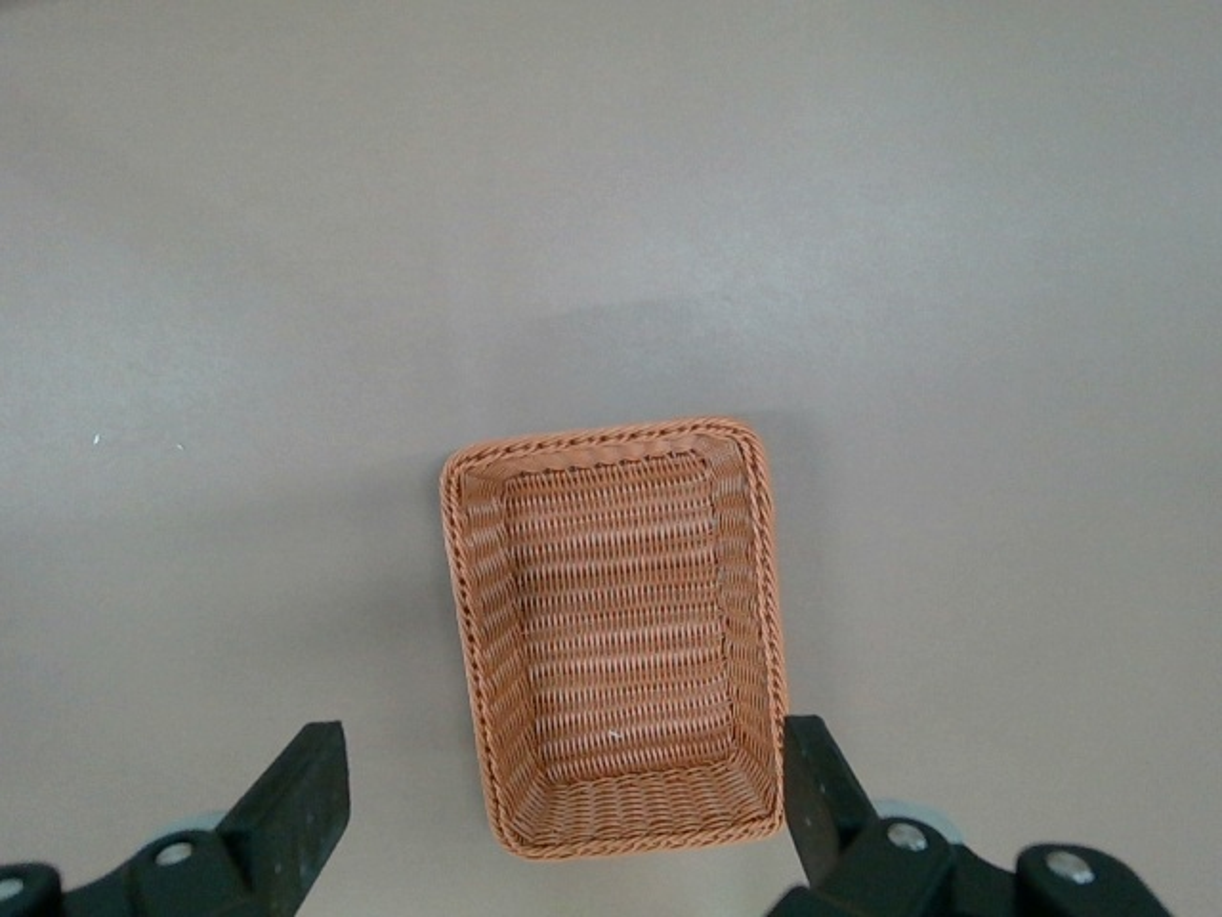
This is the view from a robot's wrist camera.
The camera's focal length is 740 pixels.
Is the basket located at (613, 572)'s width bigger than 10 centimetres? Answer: Yes.
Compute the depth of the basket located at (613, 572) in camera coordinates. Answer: Around 61.0 centimetres.
